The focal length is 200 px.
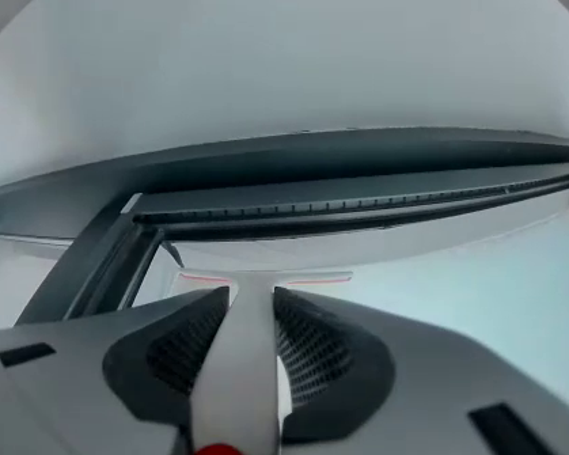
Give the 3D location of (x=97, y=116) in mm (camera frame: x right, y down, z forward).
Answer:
(-235, -131, 166)

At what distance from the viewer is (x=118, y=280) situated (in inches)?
5.32

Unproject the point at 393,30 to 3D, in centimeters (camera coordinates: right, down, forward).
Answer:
(12.2, -19.1, 14.1)

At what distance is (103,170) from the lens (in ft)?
0.61

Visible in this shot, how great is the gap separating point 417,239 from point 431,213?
0.03 m

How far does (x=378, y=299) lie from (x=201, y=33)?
1.036ft

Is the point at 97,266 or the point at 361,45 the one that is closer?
the point at 97,266

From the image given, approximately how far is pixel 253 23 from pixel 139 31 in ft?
0.40

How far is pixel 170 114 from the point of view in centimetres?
18.3

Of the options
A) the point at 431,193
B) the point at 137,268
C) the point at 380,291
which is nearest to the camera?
the point at 137,268

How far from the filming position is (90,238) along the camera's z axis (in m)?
0.16

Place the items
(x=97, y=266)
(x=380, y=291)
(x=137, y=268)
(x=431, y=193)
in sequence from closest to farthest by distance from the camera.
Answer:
(x=97, y=266)
(x=137, y=268)
(x=431, y=193)
(x=380, y=291)

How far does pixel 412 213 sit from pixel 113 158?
365 millimetres

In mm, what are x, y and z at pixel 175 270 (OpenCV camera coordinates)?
(-113, 50, 200)

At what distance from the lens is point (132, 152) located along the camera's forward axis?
0.21m

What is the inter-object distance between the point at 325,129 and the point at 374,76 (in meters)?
0.08

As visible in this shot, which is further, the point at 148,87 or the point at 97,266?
the point at 148,87

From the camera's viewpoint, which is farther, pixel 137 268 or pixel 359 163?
pixel 359 163

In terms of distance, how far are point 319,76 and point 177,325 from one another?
0.752 ft

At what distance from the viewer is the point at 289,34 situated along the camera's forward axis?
0.14 metres

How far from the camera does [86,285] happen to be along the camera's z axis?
0.11 metres

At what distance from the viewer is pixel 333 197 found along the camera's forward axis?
174 millimetres

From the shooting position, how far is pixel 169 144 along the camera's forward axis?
207mm
